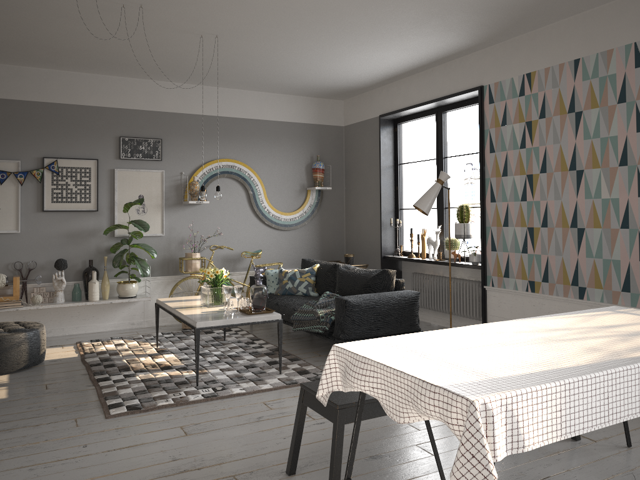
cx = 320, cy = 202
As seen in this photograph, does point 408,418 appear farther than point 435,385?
Yes

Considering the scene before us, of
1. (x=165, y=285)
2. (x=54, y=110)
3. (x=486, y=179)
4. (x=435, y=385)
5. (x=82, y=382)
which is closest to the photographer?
(x=435, y=385)

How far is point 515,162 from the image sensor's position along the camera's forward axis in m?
5.26

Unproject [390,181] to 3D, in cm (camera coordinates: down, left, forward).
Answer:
(-27, -93, 724)

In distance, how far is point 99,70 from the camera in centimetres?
633

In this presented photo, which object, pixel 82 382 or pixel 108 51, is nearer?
pixel 82 382

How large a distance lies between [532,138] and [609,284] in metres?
1.46

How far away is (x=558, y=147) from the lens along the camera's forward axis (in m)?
4.84

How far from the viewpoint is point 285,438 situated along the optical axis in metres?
3.26

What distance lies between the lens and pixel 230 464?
293 cm

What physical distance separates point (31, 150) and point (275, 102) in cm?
307

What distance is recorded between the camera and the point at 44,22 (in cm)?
476

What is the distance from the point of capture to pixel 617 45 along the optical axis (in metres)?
4.36

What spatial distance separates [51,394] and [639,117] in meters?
4.90

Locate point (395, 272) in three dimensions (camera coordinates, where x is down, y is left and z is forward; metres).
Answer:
(0.69, -0.74, 5.43)

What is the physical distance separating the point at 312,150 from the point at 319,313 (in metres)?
3.27

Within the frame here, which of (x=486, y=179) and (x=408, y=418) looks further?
(x=486, y=179)

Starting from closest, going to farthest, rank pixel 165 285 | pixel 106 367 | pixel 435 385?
pixel 435 385 → pixel 106 367 → pixel 165 285

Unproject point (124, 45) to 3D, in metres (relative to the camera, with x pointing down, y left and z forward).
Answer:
(-1.53, 1.91, 5.40)

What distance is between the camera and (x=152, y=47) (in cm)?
549

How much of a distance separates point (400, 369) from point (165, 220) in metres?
5.40

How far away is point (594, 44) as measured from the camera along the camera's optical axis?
14.9 ft

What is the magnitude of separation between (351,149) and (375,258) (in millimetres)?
1614
